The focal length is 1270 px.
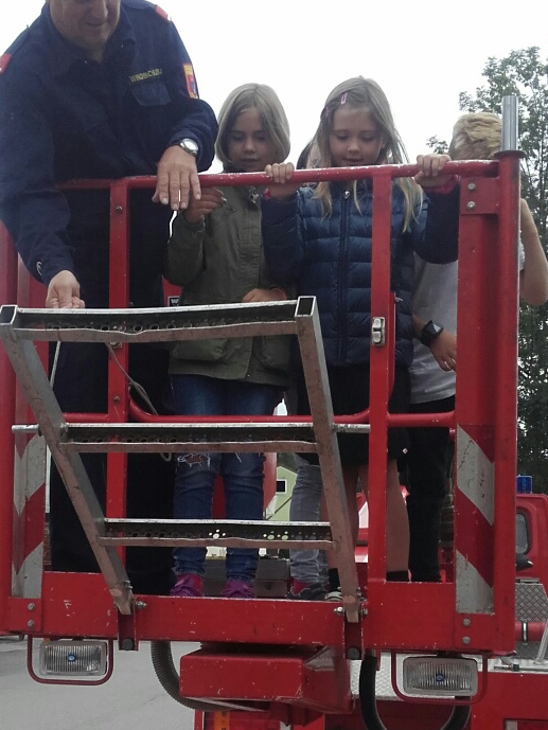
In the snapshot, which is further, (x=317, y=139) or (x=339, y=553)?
(x=317, y=139)

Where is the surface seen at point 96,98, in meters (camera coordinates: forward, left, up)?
(4.05, 0.56, 0.84)

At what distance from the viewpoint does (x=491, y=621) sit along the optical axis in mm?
3624

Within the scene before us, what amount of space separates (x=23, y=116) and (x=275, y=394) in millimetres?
1155

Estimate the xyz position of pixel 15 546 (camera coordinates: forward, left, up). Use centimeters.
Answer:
(392, 81, -57)

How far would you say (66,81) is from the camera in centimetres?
399

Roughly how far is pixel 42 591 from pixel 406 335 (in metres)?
1.40

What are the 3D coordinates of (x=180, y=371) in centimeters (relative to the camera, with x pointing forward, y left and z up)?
(399, 29, -2)

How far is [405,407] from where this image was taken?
4.14 metres

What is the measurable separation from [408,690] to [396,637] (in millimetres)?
168

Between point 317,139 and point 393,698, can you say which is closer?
point 317,139

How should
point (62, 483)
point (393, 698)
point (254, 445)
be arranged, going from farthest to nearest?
point (393, 698), point (62, 483), point (254, 445)

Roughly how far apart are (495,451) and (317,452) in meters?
0.71

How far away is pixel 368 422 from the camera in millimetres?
3633

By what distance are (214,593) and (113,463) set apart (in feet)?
1.69

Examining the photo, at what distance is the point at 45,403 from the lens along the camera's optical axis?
329 centimetres

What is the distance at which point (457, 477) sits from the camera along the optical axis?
375cm

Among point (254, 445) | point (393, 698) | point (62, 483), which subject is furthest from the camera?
point (393, 698)

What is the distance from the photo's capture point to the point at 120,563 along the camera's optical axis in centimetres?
371

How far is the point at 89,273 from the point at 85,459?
0.60 m

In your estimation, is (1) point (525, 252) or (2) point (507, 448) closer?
(2) point (507, 448)

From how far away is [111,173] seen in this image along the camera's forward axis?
4.09 meters

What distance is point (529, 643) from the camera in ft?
23.4
